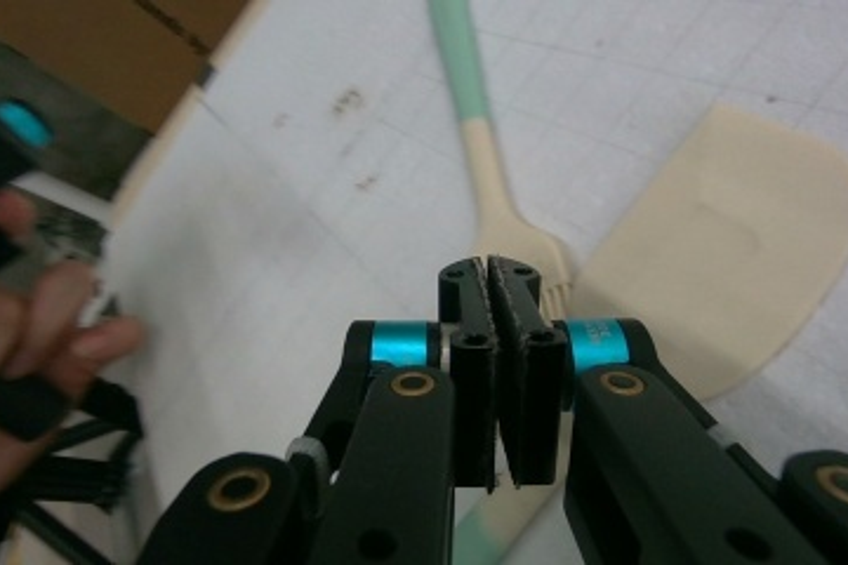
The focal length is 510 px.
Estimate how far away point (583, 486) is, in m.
0.069
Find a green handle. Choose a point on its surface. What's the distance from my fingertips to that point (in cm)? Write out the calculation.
Where the fingertips would meet: at (471, 311), depth ≈ 11.2 cm
Green handle: at (460, 76), depth ≈ 18.0 cm
Forward = object depth − fingertip depth = 18.0 − 11.2 = 6.8 cm
Right of the fingertips ≈ 0.1 cm
Down from the fingertips ≈ -7.8 cm
Straight-line distance = √(forward² + right² + down²) = √(6.8² + 0.1² + (-7.8)²) = 10.3 cm
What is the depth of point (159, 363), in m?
0.242
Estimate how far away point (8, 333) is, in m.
0.193
